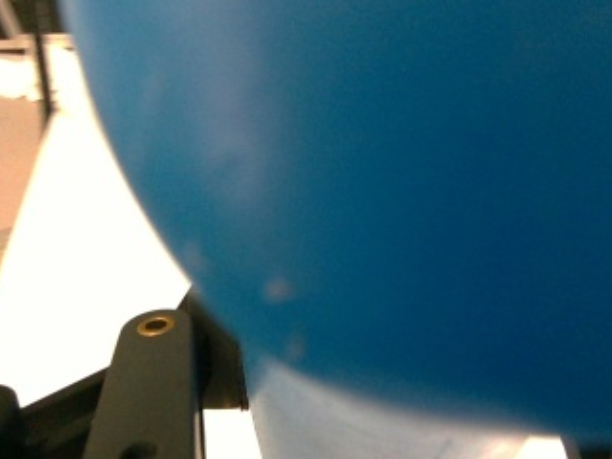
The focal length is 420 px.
Question: Compare the depth of point (x=161, y=293) and point (x=46, y=169); which is closer to the camera?
Answer: point (x=161, y=293)

Question: Ranking point (x=8, y=115) and point (x=62, y=266) by distance from the camera, which comes out farther?
Answer: point (x=8, y=115)

Question: Depth estimate for point (x=150, y=245), please.
Answer: approx. 28.7 cm

Question: I'm wondering how far point (x=161, y=293) is from point (x=132, y=385).
Answer: approx. 20.4 cm

Question: What's the depth to point (x=132, y=385)?
Answer: approx. 6.6 cm

Question: the depth at point (x=94, y=161)?
Answer: approx. 34.6 cm

Question: Any idea how far point (x=46, y=169) is from point (x=62, y=266)?
Answer: approx. 11.0 cm

